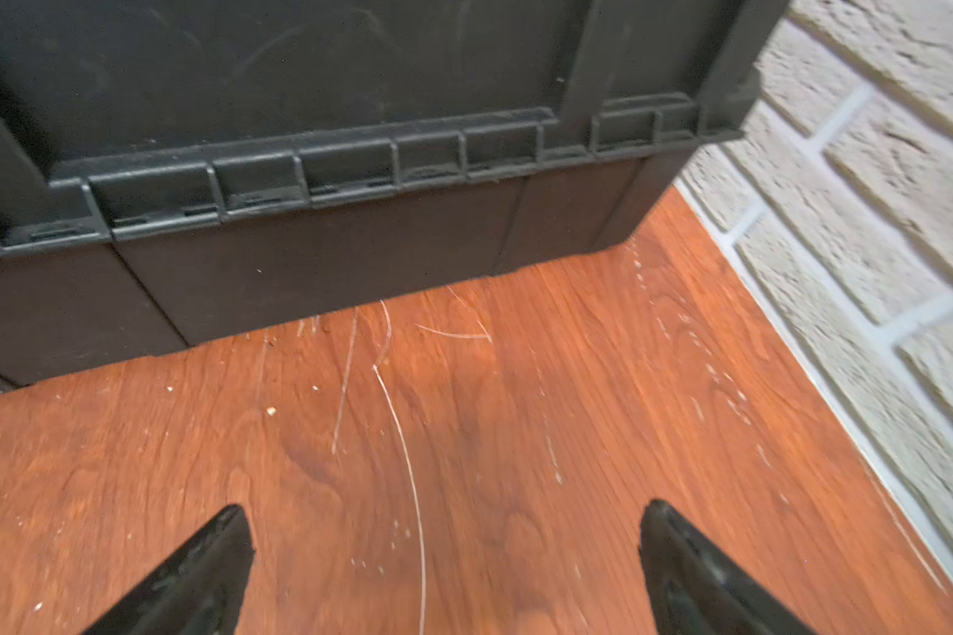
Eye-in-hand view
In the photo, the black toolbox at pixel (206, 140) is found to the left of the gripper.
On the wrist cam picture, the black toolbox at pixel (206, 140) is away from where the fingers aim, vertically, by 7.2 cm up.
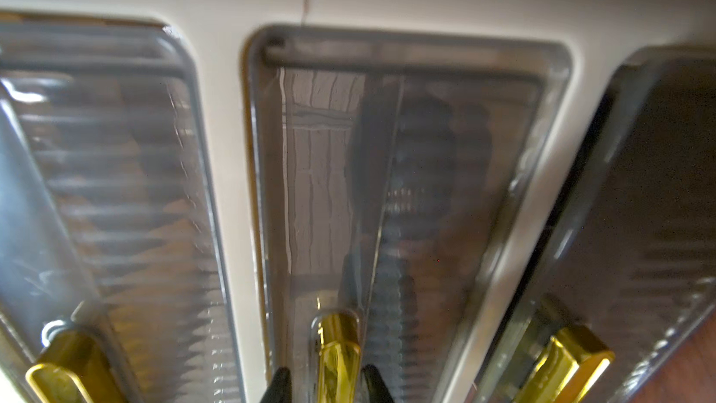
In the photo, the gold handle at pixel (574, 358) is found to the right of the gripper.
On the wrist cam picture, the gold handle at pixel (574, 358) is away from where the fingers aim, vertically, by 1.1 cm up.
